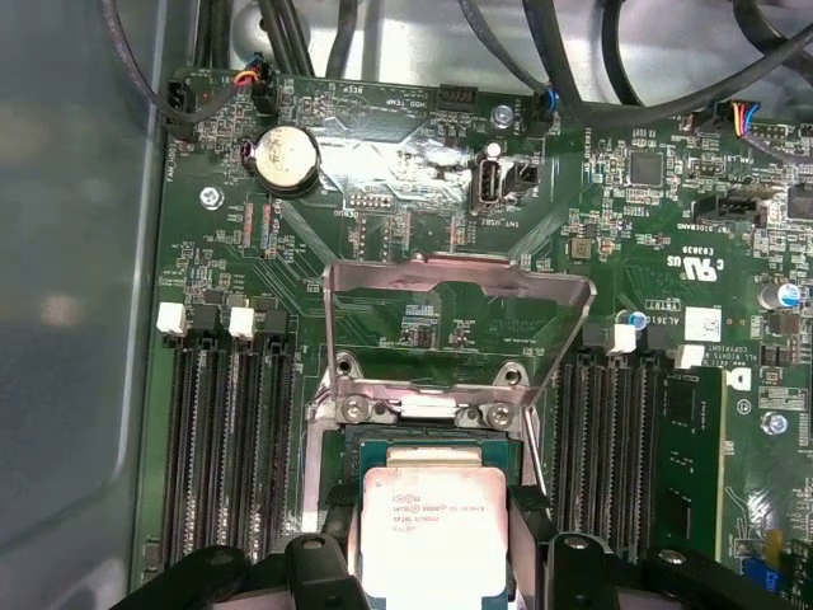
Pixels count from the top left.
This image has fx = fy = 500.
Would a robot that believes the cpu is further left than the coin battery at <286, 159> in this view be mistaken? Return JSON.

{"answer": "yes"}

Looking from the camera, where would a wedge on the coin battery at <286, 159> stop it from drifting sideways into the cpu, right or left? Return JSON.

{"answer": "right"}

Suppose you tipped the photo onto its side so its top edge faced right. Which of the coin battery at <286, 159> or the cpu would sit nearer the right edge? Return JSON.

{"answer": "the coin battery"}

